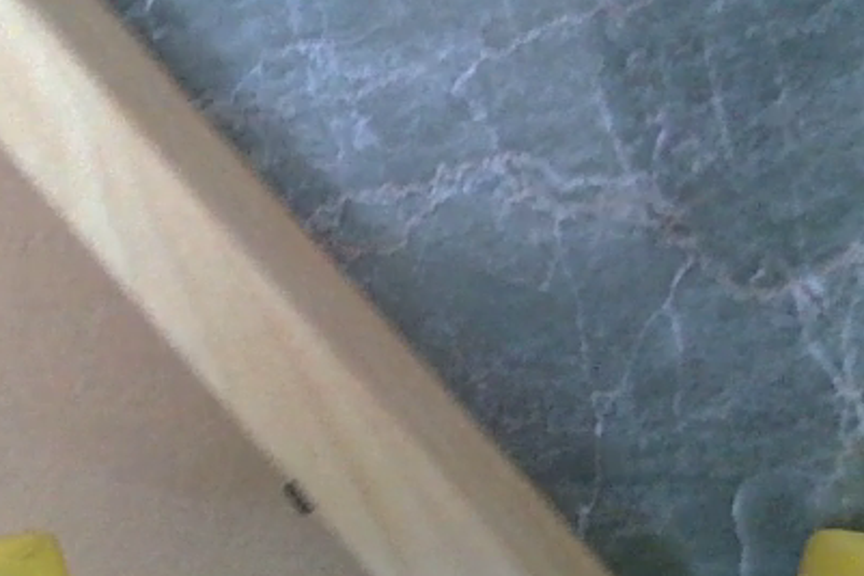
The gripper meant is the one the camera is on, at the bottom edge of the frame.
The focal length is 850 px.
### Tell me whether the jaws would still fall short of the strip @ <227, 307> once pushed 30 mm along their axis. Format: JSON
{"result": false}

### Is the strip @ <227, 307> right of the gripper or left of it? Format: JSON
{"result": "left"}

